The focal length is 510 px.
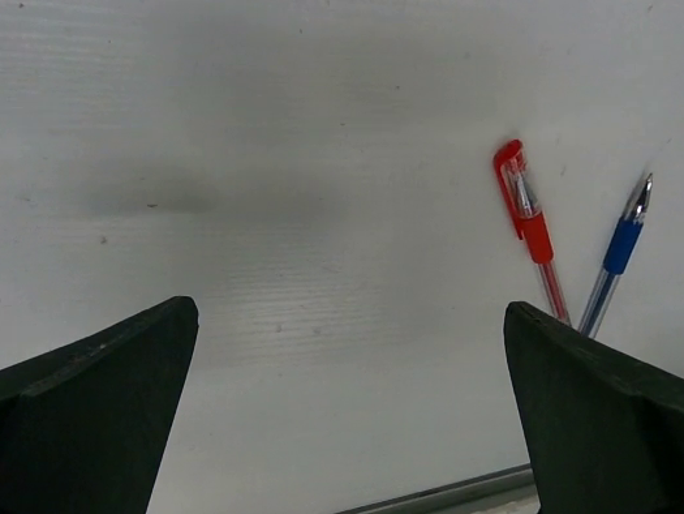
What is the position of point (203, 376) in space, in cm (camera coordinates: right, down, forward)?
(-5.7, 4.9, 21.5)

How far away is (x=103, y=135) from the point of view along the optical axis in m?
0.15

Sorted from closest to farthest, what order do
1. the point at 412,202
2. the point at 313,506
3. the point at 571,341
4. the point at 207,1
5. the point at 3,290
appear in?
the point at 571,341 → the point at 207,1 → the point at 3,290 → the point at 412,202 → the point at 313,506

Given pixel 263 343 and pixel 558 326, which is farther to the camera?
pixel 263 343

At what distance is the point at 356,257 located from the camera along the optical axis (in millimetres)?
204

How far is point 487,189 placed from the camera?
0.20 metres

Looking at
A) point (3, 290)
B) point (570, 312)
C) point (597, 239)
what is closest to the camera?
point (3, 290)

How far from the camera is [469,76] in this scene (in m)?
0.17

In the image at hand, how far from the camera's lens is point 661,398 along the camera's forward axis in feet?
0.24

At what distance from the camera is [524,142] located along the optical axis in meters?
0.20

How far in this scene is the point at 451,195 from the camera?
201 millimetres

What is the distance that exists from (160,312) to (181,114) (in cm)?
6.1

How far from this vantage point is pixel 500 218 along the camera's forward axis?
0.710ft

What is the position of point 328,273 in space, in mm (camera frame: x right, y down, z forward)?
(-5, 6, 204)

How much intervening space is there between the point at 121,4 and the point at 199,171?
0.168ft

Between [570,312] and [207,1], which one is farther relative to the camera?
[570,312]

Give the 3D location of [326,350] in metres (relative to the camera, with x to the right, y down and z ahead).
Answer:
(-0.007, 0.041, 0.228)

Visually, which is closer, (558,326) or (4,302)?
(558,326)

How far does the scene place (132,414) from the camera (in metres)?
0.11

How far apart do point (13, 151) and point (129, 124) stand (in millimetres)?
32

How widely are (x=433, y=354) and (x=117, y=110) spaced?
0.579ft

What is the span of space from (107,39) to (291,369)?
14.6cm

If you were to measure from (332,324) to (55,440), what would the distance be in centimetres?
14.2
